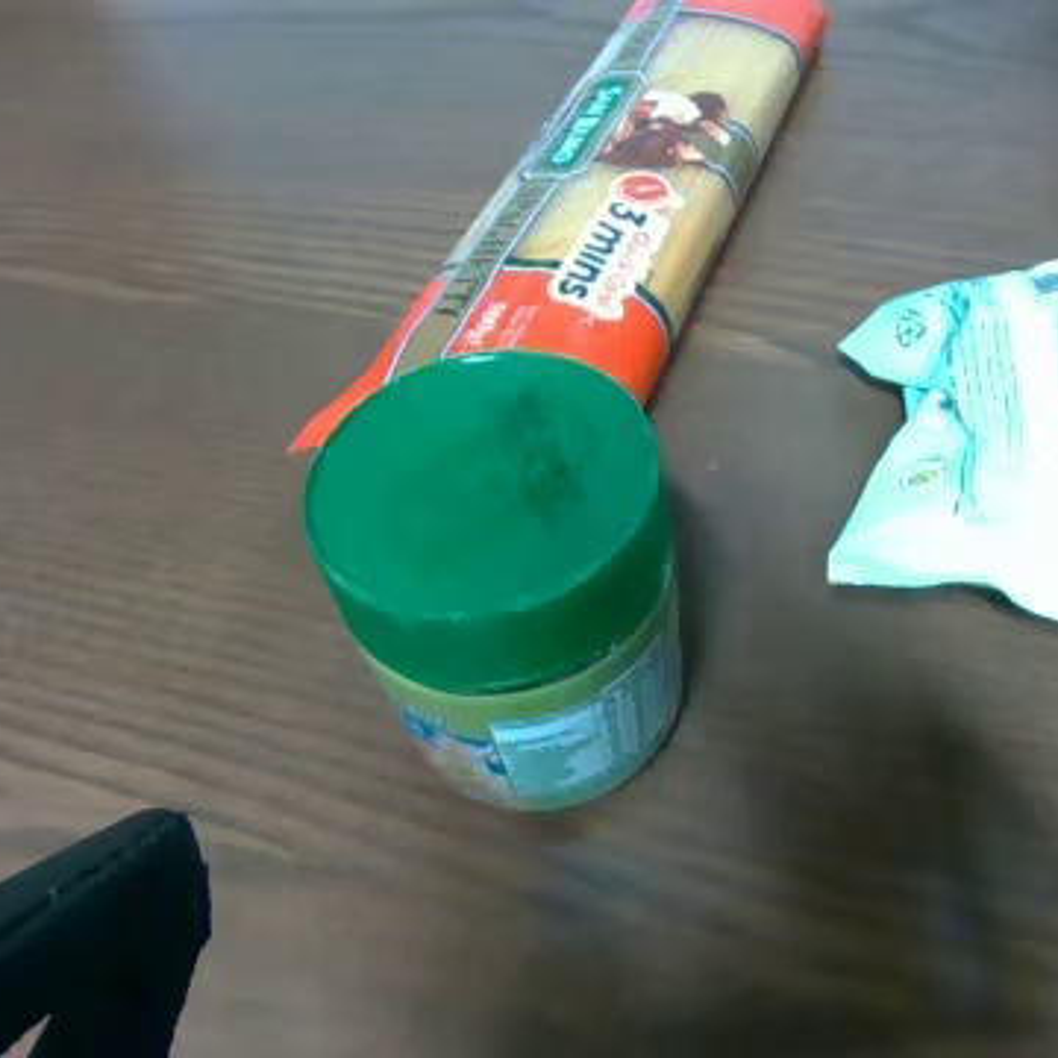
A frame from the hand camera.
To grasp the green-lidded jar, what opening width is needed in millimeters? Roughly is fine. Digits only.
59
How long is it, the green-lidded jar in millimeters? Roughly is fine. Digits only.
95
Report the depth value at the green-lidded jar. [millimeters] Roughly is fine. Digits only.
171
